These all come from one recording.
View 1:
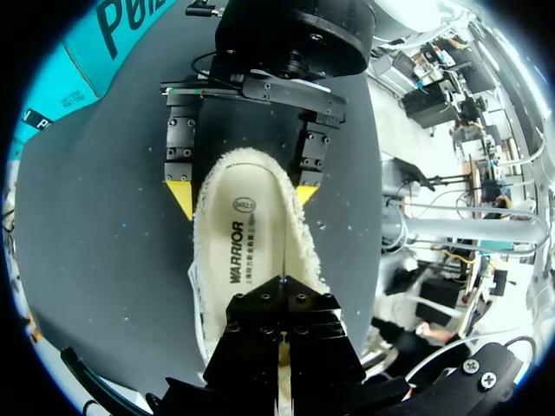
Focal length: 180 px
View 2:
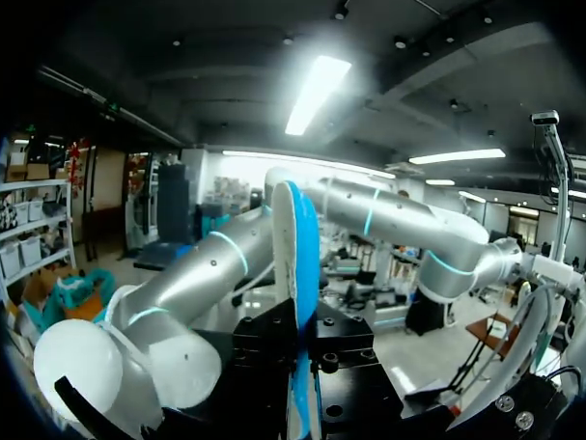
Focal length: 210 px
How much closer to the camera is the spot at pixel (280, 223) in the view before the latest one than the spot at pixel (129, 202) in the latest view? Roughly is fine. 3008 millimeters.
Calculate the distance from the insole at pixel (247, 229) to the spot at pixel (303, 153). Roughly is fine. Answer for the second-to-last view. 72 millimeters.
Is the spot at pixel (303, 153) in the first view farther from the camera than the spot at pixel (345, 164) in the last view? Nope.
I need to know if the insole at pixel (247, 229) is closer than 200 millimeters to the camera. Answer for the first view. Yep.
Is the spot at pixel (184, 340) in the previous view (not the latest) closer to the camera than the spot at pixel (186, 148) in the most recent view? Yep.
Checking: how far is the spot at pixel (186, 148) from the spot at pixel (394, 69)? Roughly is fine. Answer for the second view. 5355 millimeters.
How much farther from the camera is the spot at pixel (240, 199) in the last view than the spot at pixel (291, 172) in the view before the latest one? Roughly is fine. 5352 millimeters.
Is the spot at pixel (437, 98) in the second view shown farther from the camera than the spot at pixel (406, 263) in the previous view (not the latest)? Yep.
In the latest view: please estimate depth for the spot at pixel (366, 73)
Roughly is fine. 1946 millimeters.
